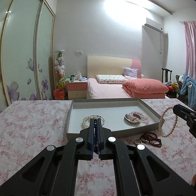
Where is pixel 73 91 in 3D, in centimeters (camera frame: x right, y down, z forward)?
(-53.6, -14.1, 204.3)

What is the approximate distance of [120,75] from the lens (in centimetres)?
221.1

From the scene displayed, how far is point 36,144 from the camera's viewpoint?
0.192 metres

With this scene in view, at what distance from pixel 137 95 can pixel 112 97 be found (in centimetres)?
37.8

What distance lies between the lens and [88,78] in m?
2.226

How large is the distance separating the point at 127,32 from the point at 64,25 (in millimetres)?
1661

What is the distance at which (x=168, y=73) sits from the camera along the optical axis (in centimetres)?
221.4

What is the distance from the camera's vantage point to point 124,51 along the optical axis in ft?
7.189

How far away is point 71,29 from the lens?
1.774 meters

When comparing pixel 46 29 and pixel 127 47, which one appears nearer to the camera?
pixel 46 29

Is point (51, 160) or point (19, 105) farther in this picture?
point (19, 105)

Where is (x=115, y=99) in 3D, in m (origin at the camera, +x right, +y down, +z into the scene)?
(0.084, 0.006, 0.431)

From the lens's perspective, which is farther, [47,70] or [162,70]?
[162,70]

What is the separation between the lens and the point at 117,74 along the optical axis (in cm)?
231.2

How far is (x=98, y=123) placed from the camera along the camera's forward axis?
0.111m

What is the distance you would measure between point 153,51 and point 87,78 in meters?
2.243

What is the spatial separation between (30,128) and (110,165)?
10.86 inches
